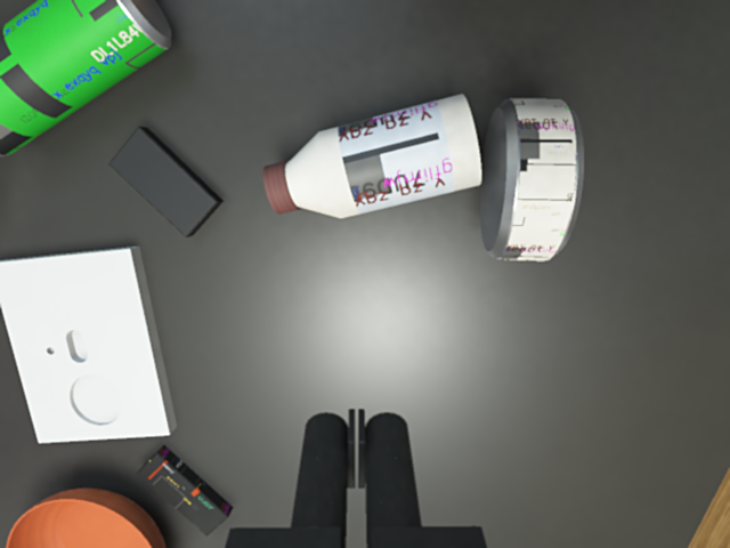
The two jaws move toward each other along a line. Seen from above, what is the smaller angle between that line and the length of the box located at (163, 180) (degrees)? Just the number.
44

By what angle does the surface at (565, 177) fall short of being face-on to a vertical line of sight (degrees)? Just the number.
4

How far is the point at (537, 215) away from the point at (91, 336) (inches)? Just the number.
11.9

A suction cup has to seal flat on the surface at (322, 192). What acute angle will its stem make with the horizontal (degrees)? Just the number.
56

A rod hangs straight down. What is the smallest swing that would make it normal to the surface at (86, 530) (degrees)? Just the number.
0

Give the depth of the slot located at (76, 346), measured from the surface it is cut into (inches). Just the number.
0.3

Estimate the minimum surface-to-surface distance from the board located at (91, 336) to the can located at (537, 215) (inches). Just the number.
9.0

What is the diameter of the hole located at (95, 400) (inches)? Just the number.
1.6

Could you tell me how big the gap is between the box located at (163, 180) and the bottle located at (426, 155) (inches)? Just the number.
1.6

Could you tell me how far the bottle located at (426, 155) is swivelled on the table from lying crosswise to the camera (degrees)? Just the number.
14

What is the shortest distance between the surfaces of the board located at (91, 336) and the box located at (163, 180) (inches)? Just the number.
1.3

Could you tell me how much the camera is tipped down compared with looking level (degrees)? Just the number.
77

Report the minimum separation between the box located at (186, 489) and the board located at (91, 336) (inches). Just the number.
0.5

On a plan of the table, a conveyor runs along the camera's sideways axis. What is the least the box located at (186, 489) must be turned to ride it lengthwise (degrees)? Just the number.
45

